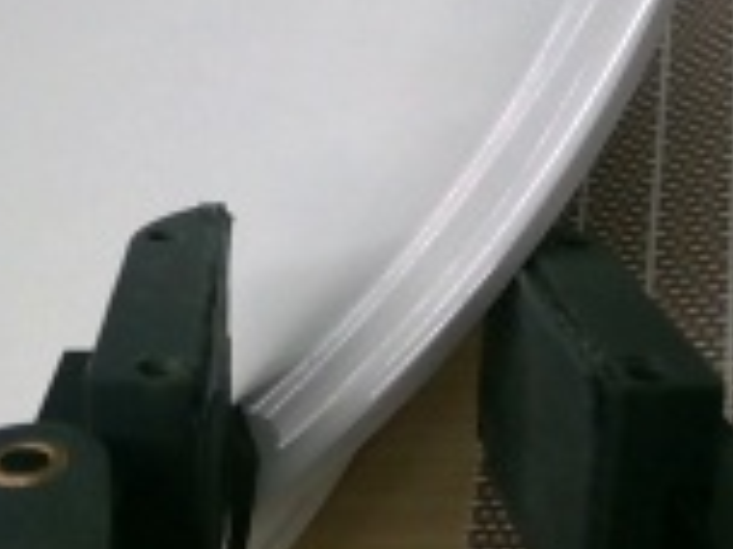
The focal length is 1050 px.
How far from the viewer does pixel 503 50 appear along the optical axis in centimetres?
12.7

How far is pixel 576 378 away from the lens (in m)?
0.076

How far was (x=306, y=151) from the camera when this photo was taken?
0.150 meters

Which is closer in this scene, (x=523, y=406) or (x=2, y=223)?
(x=523, y=406)

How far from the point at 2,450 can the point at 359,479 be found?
0.123 meters

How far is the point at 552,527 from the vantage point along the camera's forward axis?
0.081 m

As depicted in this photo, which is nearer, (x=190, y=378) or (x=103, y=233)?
(x=190, y=378)

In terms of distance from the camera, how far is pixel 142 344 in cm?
7.5

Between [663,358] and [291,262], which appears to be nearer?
[663,358]

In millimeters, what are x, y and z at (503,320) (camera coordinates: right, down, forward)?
(11, 4, 90)

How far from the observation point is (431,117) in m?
0.131

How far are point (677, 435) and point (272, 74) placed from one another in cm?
10.9

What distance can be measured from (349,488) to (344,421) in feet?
0.334

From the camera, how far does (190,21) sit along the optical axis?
0.605ft

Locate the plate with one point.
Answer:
(214, 60)

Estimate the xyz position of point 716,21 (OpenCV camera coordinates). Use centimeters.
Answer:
(6.3, -4.7, 19.7)

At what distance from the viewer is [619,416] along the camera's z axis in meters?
0.072
